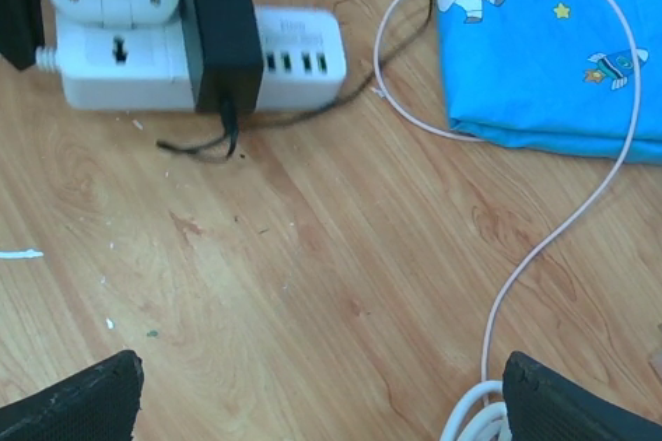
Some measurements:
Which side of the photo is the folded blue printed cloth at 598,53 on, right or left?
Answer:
right
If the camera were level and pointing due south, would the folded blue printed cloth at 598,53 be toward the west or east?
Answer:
west
